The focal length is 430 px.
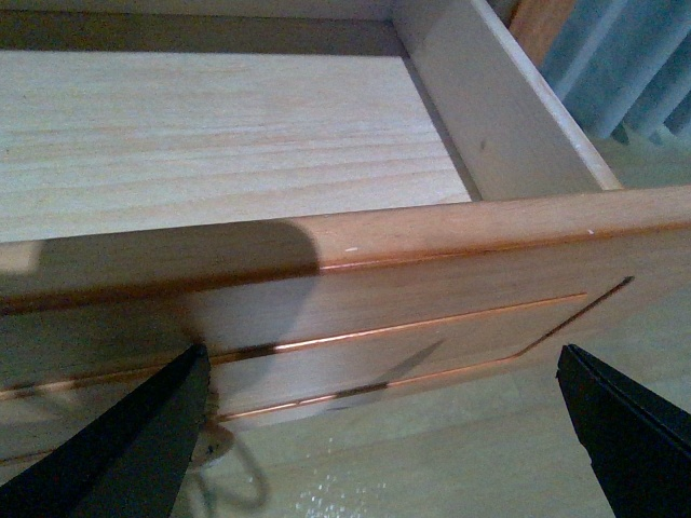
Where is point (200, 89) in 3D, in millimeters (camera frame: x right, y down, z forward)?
(-88, -106, 259)

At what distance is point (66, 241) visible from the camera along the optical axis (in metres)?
0.076

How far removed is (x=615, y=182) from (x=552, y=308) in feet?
0.210

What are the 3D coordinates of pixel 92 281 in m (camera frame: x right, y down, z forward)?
(-0.044, 0.003, 0.074)

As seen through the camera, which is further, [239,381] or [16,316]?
[239,381]

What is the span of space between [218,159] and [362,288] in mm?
168

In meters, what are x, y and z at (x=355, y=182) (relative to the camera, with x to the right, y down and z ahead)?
(0.006, -0.045, 0.238)

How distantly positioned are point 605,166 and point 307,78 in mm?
189

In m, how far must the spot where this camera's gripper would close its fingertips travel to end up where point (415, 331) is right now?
0.028

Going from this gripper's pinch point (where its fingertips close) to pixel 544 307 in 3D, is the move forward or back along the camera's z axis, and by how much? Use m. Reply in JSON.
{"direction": "forward", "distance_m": 0.036}

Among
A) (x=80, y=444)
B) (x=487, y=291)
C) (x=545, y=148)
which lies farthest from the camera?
(x=545, y=148)

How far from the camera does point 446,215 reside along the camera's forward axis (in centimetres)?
9.4

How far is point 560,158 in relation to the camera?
182 mm

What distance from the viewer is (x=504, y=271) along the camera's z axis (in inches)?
4.05

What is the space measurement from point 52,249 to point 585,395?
10.8 cm

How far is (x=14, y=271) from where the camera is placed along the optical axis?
72 millimetres

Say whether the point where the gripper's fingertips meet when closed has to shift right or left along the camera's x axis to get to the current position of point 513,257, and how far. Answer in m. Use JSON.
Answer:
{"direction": "right", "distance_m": 0.030}

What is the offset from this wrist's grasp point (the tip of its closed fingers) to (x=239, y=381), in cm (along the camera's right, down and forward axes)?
(-3.9, 1.2, 2.4)

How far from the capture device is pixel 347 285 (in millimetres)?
89

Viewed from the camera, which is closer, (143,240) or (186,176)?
(143,240)

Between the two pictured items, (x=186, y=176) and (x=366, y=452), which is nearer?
(x=186, y=176)

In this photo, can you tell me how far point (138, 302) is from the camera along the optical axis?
0.252 ft

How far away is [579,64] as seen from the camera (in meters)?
0.668

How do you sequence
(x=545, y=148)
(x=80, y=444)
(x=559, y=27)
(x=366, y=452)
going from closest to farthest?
(x=80, y=444), (x=545, y=148), (x=559, y=27), (x=366, y=452)

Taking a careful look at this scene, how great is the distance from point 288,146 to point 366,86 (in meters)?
0.080

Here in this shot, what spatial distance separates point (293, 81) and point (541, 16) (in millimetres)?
151

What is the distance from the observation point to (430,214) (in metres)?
0.093
